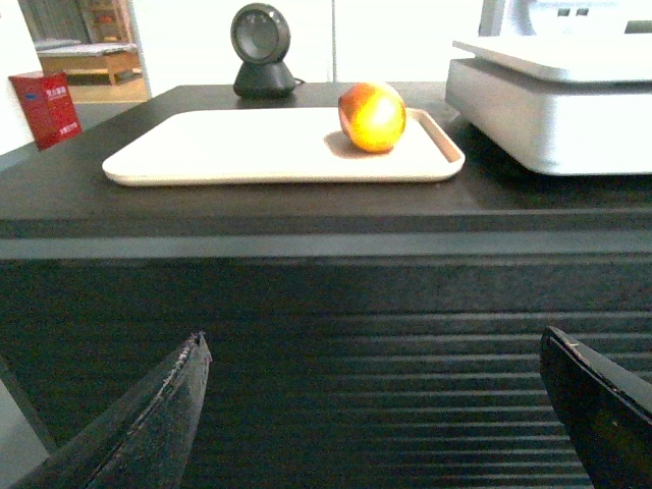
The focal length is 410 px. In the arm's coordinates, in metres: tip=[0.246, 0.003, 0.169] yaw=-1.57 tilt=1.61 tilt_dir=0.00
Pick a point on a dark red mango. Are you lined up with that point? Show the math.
Dark red mango: at (371, 116)
Spot straight below the gripper: (364, 482)
Offset right in the image ~ 0.025 m
Offset up in the image ~ 0.302 m
Image right, in the arm's axes = (cos(yaw), sin(yaw)) = (cos(-1.57), sin(-1.57)) = (0.001, -1.000)
Image up, in the arm's axes = (-sin(yaw), cos(yaw)) = (1.000, 0.001)
Move = offset right * image right + offset up * image up = 0.025 * (0.001, -1.000) + 0.302 * (1.000, 0.001) = (0.302, -0.025) m
Goal = tip + move = (0.246, 0.003) + (0.302, -0.025) = (0.548, -0.022) m
Length of the move = sqrt(0.302**2 + (-0.025)**2) = 0.303 m
Lined up (within 0.02 m)? 0.303 >= 0.02, so no
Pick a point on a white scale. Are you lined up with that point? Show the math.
White scale: at (551, 112)
Spot straight below the gripper: (364, 482)
Offset right in the image ~ 0.140 m
Offset up in the image ~ 0.211 m
Image right, in the arm's axes = (cos(yaw), sin(yaw)) = (cos(-1.57), sin(-1.57)) = (0.001, -1.000)
Image up, in the arm's axes = (-sin(yaw), cos(yaw)) = (1.000, 0.001)
Move = offset right * image right + offset up * image up = 0.140 * (0.001, -1.000) + 0.211 * (1.000, 0.001) = (0.211, -0.140) m
Goal = tip + move = (0.246, 0.003) + (0.211, -0.140) = (0.457, -0.137) m
Length of the move = sqrt(0.211**2 + (-0.140)**2) = 0.253 m
Lined up (within 0.02 m)? 0.253 >= 0.02, so no
